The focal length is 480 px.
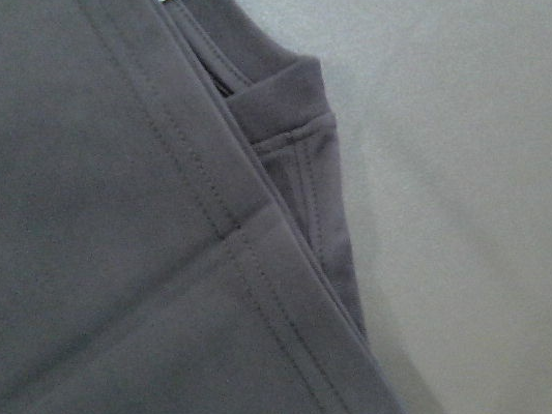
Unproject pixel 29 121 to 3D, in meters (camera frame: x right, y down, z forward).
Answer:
(-0.080, -0.028, 0.159)

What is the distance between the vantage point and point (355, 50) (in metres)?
0.159

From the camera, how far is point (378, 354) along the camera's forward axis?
0.147 meters

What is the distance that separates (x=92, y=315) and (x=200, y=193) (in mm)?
50

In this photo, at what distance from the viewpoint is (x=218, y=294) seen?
0.149m

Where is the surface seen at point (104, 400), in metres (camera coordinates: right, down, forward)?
(-0.052, 0.058, 0.145)

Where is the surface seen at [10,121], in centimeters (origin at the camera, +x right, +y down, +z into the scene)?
(-8.6, -2.8, 15.9)

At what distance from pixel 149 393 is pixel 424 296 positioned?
0.293 ft

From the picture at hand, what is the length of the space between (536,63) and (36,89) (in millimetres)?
165

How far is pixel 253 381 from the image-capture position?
0.474ft

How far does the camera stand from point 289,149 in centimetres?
15.5

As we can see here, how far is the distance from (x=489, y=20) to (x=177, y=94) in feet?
0.350

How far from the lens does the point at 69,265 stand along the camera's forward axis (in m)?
0.152

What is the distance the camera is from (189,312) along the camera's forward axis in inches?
5.84

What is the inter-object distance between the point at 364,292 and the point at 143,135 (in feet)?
0.285

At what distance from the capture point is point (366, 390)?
14.3 centimetres

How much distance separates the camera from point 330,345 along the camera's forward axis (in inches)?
5.71

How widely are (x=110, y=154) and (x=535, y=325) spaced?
0.477 ft
